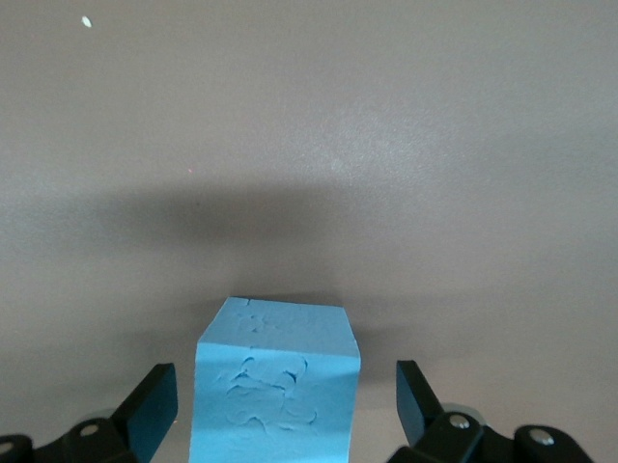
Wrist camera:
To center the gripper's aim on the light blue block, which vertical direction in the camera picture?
Direction: up.
